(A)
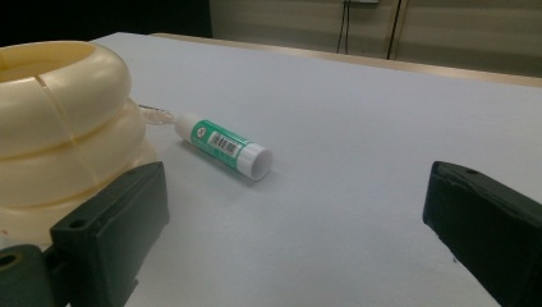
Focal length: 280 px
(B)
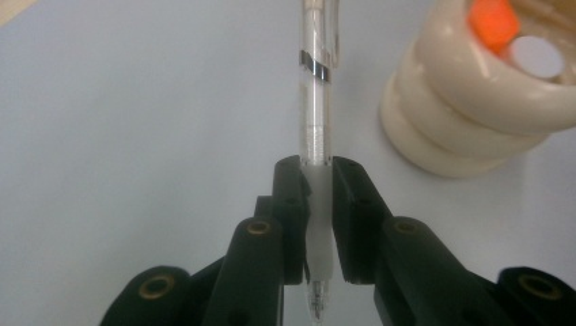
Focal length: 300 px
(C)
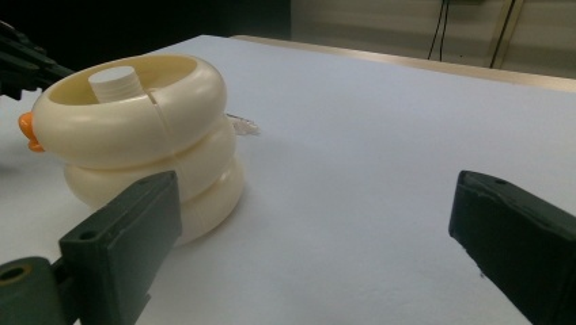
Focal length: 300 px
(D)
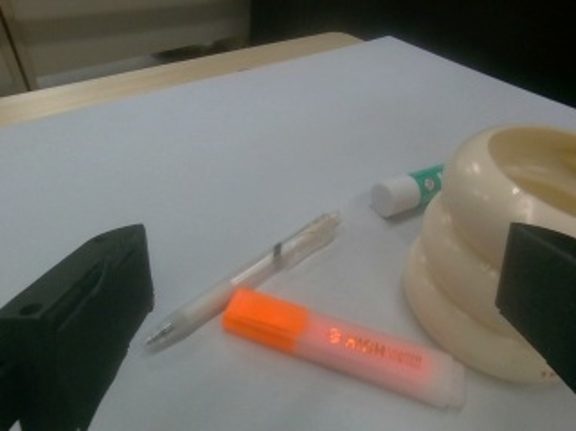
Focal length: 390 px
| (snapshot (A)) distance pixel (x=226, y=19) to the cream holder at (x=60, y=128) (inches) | 67.7 |
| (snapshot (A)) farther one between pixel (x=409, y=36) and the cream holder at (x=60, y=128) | pixel (x=409, y=36) |
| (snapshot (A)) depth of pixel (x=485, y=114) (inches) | 10.8 |
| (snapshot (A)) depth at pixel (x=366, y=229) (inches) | 6.8 |
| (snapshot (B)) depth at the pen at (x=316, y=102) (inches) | 3.6 |
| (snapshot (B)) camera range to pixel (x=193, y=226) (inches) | 7.7 |
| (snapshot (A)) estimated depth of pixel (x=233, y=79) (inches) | 14.6 |
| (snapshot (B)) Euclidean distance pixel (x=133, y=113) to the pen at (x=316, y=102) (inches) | 7.2 |
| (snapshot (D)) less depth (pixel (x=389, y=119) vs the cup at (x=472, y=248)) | cup at (x=472, y=248) |
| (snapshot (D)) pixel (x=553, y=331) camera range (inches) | 3.0 |
